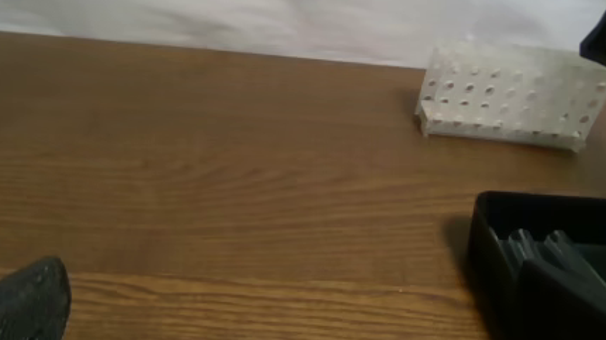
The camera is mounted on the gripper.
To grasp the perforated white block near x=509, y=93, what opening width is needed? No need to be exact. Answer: Approximately 4 inches
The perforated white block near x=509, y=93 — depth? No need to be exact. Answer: Approximately 18 inches
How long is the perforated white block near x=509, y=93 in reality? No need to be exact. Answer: Approximately 8 inches
